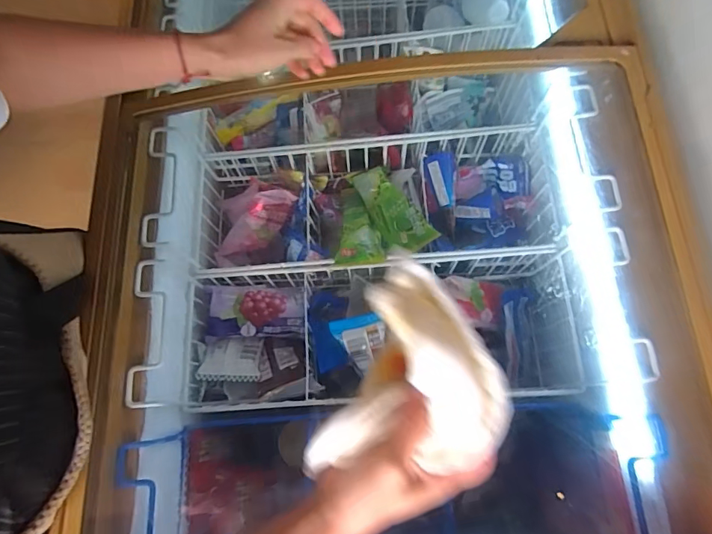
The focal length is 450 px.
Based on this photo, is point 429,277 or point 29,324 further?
point 29,324

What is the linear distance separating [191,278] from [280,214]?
174mm

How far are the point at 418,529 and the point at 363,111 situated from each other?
68.1cm

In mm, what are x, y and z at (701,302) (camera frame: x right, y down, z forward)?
(381, 39, 486)

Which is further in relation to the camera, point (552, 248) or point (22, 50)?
point (552, 248)

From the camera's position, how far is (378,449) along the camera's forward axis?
305 mm

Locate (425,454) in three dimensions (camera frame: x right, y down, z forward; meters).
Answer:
(0.048, 0.130, 0.310)

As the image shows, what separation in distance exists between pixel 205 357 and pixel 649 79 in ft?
2.173

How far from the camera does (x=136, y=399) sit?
0.514m

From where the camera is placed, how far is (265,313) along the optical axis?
2.220ft

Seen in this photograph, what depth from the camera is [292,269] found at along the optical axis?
2.082ft

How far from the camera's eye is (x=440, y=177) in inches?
27.44

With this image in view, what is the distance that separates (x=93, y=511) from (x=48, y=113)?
0.392 metres

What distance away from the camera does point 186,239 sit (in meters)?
0.624

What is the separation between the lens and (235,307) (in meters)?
0.660

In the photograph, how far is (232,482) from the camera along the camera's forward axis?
0.649m

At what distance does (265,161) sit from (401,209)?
0.831ft

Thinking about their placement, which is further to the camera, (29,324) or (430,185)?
(430,185)

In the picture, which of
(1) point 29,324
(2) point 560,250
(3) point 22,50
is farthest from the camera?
(2) point 560,250

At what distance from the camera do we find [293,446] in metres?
0.802

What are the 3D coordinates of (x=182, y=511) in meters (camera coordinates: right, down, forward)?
(-0.218, 0.308, 0.569)

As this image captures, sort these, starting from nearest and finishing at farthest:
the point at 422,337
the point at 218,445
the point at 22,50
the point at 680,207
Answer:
the point at 422,337 → the point at 22,50 → the point at 680,207 → the point at 218,445

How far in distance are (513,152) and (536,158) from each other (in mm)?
45
